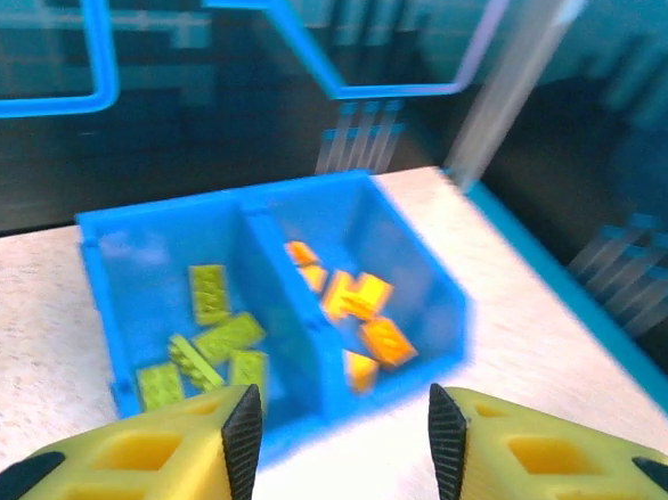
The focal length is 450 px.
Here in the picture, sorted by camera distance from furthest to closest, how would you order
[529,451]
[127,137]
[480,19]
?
[480,19], [127,137], [529,451]

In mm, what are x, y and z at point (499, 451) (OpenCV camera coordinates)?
(24, 29, 63)

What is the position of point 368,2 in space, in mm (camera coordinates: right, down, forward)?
(39, -279, 494)

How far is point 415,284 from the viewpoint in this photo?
476 mm

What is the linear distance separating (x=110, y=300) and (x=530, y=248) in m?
0.609

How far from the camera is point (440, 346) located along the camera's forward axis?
460 millimetres

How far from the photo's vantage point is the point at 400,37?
0.546 meters

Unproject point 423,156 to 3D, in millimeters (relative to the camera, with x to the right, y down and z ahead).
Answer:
(150, -157, 742)

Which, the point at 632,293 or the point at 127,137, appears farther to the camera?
the point at 632,293

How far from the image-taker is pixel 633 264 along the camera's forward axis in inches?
22.81

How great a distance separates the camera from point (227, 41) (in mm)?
455

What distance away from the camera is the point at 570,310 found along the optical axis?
0.627 metres

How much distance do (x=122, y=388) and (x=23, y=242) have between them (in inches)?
11.52

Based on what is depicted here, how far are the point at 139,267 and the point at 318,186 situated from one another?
0.203 metres

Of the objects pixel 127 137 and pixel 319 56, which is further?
pixel 319 56

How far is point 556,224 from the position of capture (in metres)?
0.669

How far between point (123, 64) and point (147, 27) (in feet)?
0.140

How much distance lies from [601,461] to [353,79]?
0.559 metres

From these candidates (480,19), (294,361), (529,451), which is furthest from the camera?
(480,19)

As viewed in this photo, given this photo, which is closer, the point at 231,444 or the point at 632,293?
the point at 231,444

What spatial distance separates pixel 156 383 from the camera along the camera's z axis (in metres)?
0.392

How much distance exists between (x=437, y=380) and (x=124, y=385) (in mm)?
281

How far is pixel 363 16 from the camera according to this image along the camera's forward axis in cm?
50.2
